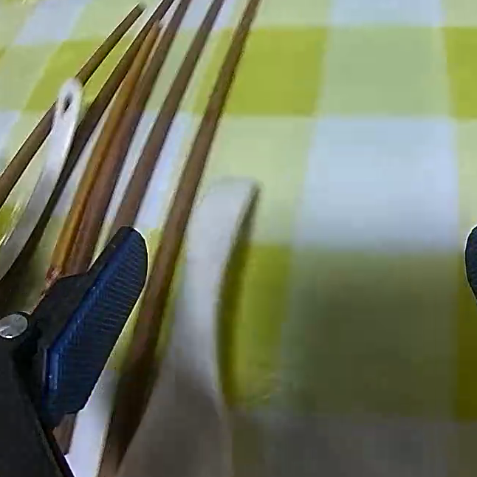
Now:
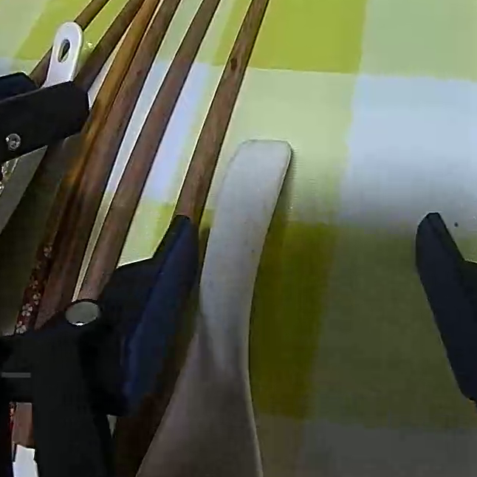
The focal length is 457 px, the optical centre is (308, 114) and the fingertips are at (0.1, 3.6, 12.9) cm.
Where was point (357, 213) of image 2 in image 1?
[316, 237]
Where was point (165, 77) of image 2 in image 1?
[152, 126]
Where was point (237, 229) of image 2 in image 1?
[204, 254]
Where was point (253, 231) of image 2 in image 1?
[218, 255]
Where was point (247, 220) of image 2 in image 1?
[213, 246]
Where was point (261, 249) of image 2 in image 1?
[225, 269]
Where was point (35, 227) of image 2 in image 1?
[41, 260]
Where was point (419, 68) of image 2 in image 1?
[373, 108]
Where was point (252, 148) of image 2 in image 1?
[220, 185]
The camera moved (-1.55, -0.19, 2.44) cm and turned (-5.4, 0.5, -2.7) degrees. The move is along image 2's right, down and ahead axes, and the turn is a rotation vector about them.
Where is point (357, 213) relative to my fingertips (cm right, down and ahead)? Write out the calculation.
Match in image 1: (316, 237)
Lens distortion: small
Without the rotation = (316, 237) rotated by (5.4, -0.5, 2.7) degrees = (307, 192)
Shift in x = 307 - 357 = -50 px
Pixels from centre = 307 - 308 = -1 px
Depth = (focal length * move right - pixels from centre * move ahead) / shift = (457 * (-1.55) - (-1) * 2.44) / (-50) = (-708.35 - (-2.44)) / (-50) = -705.91 / (-50) = 14.1 cm
Right of the camera = (x - centre x) * depth / focal length = (357 - 308) * 14.1 / 457 = 1.5 cm
Down from the camera = (y - centre y) * depth / focal length = (213 - 114) * 14.1 / 457 = 3.1 cm
Offset = (right, down, depth) - fingertips = (1.5, 3.1, 14.1) - (0.1, 3.6, 12.9) = (1.4, -0.5, 1.2) cm
Is that point where the fingertips would close? maybe
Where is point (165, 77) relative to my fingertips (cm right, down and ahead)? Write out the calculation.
Match in image 1: (152, 126)
Lens distortion: too large to triangulate
Depth by eye: about 17.2 cm
Right of the camera: about -5.6 cm
Down from the camera: about -1.4 cm
Offset = (right, down, depth) - fingertips = (-5.6, -1.4, 17.2) - (0.1, 3.6, 12.9) = (-5.7, -5.0, 4.3) cm
Is that point where the fingertips would close? no
